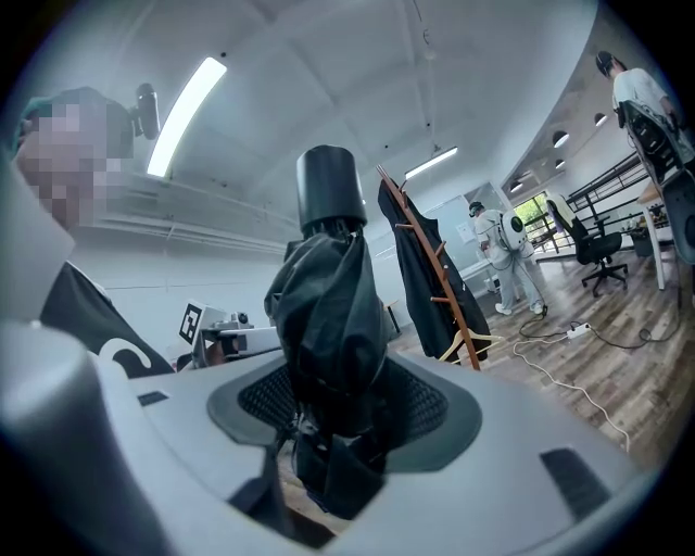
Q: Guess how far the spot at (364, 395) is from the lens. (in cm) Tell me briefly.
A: Close to 8 cm.
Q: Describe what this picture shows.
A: A fisheye view of a bright room with a wood-look floor, where a black fabric-wrapped object stands in the foreground and people, a coat rack and office chairs are around it.
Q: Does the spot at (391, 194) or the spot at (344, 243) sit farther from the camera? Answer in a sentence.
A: The spot at (391, 194), it's more distant.
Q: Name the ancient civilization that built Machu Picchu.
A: Machu Picchu was built by the Inca civilization.
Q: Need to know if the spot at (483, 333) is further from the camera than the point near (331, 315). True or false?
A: True.
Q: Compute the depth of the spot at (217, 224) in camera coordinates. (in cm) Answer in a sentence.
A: I'd estimate 241 cm.
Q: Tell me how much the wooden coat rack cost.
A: I can't tell what the coat rack cost, because the photo doesn't show a price.
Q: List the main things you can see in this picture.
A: People, coat rack, dark garment, hanger, office chairs, power strip, cables, ceiling lights, black covered device
